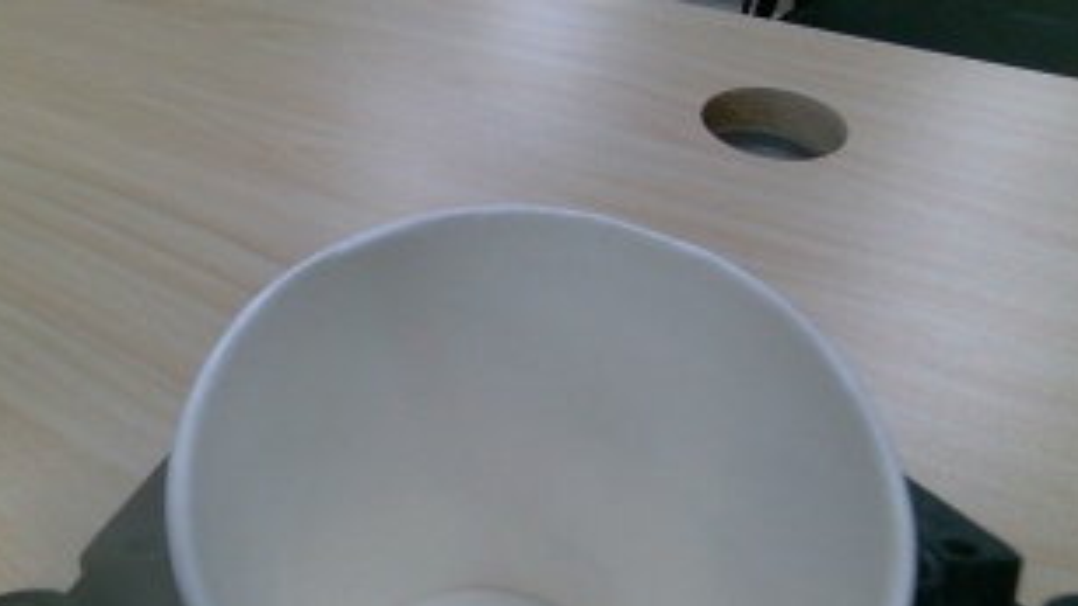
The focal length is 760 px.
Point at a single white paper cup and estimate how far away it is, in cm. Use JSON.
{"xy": [523, 527], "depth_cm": 11.0}
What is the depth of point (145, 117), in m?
0.27
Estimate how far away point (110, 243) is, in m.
0.23
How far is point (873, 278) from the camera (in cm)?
21.5
